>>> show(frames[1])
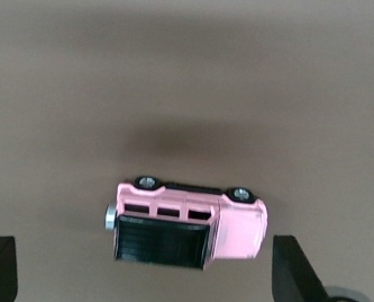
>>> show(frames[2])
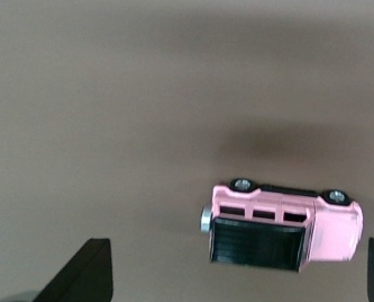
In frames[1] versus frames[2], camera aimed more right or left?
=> Right.
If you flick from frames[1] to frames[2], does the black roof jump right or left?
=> Right.
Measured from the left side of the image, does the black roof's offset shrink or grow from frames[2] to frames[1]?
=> Shrink.
